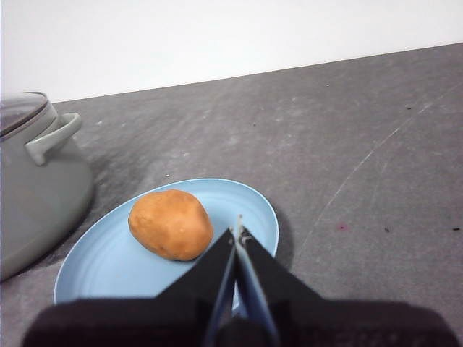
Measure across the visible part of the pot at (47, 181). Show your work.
Actual size ≈ 16.9 cm
Edge pixels: (46, 97), (46, 251)
Size in the image = 251 − 97 = 154 px
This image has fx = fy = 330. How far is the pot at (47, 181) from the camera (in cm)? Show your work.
Distance from the camera = focal length × actual size / size in the image = 330 × 16.9 / 154 = 36.2 cm
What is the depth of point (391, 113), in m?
0.460
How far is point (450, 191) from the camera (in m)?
0.307
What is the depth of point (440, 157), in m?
0.353
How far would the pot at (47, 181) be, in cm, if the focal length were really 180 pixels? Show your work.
Distance from the camera = focal length × actual size / size in the image = 180 × 16.9 / 154 = 19.8 cm
